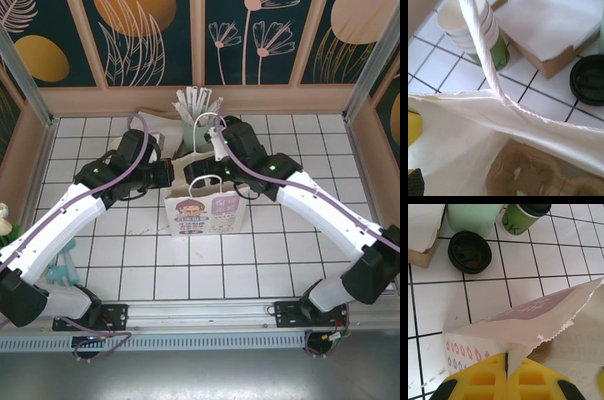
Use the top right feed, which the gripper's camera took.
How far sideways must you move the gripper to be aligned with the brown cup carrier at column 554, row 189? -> Right by 5.4 cm
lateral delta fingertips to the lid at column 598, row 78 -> Right by 14.4 cm
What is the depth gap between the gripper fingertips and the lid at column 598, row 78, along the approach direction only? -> 26.1 cm
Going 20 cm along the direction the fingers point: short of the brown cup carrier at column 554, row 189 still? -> No
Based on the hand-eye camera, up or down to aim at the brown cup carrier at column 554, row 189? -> Down
